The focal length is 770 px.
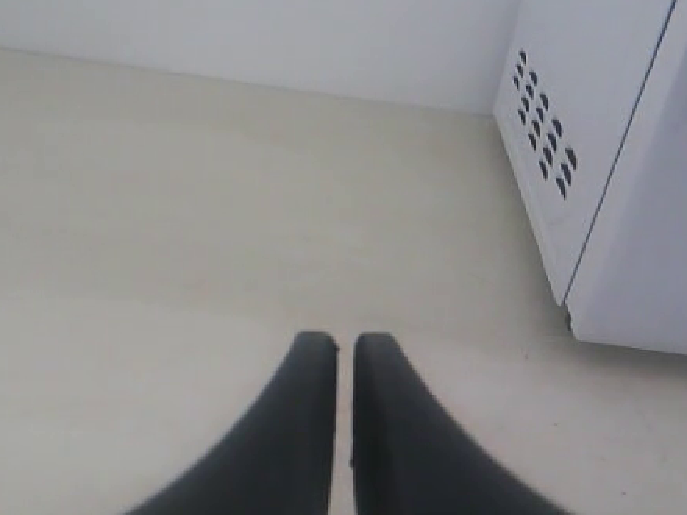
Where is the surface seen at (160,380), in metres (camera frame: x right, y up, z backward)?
(-0.090, -0.060, -0.386)

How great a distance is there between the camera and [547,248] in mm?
460

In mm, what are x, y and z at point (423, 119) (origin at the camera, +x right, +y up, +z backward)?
(72, 125, -685)

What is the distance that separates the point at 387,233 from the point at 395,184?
0.07 meters

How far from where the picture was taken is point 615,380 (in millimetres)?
413

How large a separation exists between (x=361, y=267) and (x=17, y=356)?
200mm

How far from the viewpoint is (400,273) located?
48.0cm

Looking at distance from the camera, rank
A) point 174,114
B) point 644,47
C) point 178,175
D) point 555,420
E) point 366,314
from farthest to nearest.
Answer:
1. point 174,114
2. point 178,175
3. point 366,314
4. point 555,420
5. point 644,47

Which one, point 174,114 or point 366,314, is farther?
point 174,114

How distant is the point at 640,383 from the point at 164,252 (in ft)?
0.93

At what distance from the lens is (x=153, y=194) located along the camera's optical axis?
0.54 metres

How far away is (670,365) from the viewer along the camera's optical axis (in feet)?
1.39

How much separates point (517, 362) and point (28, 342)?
256 millimetres

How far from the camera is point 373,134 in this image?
647 millimetres

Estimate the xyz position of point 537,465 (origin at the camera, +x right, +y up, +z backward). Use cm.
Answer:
(9.0, -9.6, -36.1)

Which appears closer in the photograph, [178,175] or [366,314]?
[366,314]

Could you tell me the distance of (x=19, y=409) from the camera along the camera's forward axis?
0.36 meters

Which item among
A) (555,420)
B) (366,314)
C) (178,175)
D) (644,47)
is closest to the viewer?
(644,47)

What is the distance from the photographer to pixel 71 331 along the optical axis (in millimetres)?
410

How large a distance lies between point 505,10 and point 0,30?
440mm

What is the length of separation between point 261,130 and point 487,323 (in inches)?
11.15

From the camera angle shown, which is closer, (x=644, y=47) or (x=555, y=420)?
(x=644, y=47)

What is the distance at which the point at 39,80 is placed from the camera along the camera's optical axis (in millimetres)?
681
